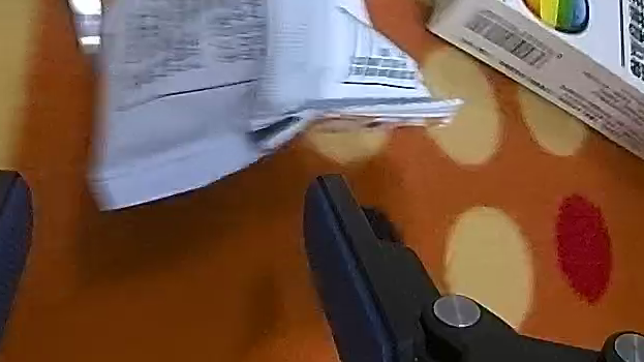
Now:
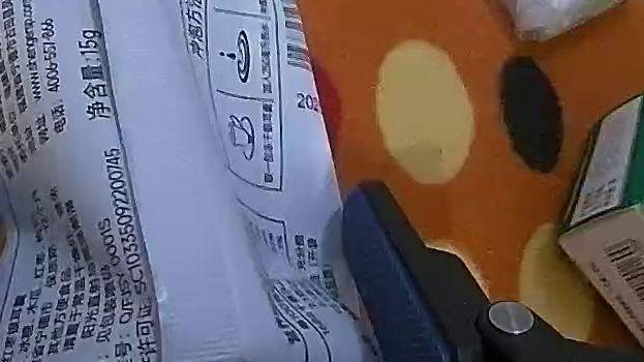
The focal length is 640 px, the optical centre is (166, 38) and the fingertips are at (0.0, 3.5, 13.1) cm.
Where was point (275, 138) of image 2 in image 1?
out of view
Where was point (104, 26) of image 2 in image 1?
out of view
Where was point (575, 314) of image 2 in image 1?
[566, 133]
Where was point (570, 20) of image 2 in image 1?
out of view
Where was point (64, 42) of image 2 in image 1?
out of view
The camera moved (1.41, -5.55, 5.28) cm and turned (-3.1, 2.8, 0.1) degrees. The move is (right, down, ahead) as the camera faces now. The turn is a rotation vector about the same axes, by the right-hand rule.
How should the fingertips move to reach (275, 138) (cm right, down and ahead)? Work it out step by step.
Match in image 1: out of view, so can't triangulate
Estimated depth: about 12.2 cm
Right of the camera = (x - centre x) * depth / focal length = (275 - 166) * 12.2 / 640 = 2.1 cm
Down from the camera = (y - centre y) * depth / focal length = (138 - 38) * 12.2 / 640 = 1.9 cm
Offset = (right, down, depth) - fingertips = (2.1, 1.9, 12.2) - (0.0, 3.5, 13.1) = (2.1, -1.6, -0.9) cm
Is that point where the fingertips would close? maybe
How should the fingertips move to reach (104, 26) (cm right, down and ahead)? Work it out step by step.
Match in image 1: out of view, so can't triangulate
Estimated depth: about 11.7 cm
Right of the camera = (x - centre x) * depth / focal length = (104 - 166) * 11.7 / 640 = -1.1 cm
Down from the camera = (y - centre y) * depth / focal length = (26 - 38) * 11.7 / 640 = -0.2 cm
Offset = (right, down, depth) - fingertips = (-1.1, -0.2, 11.7) - (0.0, 3.5, 13.1) = (-1.1, -3.7, -1.4) cm
Is that point where the fingertips would close? no
